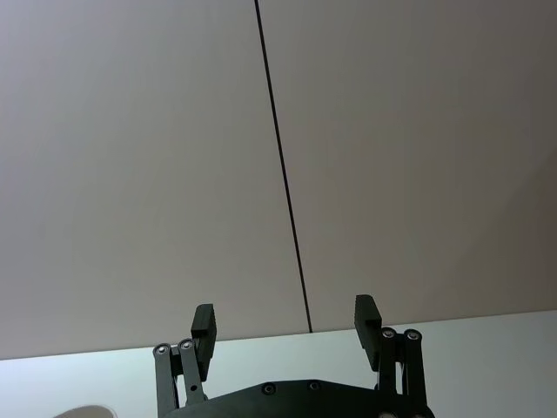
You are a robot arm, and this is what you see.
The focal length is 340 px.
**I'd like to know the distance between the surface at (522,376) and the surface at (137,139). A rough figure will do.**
approx. 0.59 m

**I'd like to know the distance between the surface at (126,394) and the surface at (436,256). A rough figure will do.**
approx. 0.50 m

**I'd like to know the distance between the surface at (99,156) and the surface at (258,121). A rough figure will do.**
approx. 0.24 m

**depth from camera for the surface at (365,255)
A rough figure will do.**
approx. 0.51 m

